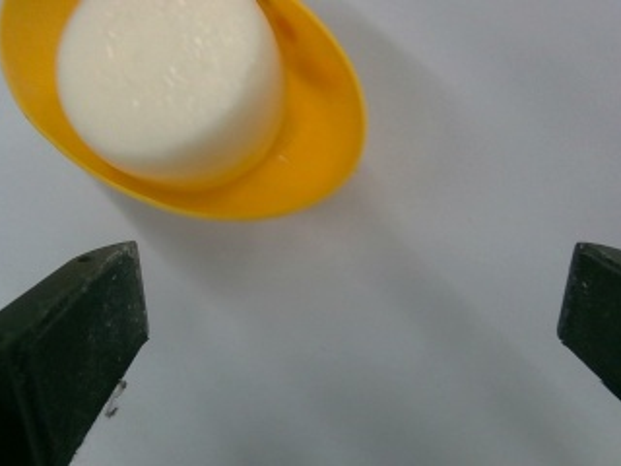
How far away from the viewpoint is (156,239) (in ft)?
0.578

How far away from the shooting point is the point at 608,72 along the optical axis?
15.3 centimetres

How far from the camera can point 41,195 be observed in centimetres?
19.0

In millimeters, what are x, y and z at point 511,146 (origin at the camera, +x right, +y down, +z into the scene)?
(75, -32, 156)

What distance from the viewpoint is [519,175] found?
0.505 ft

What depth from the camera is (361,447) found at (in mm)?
151

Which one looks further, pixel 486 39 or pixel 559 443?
pixel 486 39

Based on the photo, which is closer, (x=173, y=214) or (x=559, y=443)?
(x=559, y=443)

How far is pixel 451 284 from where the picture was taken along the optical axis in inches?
6.02

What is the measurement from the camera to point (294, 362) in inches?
6.27

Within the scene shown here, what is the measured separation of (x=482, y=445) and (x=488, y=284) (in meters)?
0.056

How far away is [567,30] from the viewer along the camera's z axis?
0.518 feet

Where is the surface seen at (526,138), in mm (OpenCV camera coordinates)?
(81, -35, 155)

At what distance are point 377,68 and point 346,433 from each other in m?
0.141

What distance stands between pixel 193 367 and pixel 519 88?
0.166m

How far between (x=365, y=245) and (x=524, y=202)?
0.060 meters

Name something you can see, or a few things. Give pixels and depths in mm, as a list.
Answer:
- bowl (315,146): 164 mm
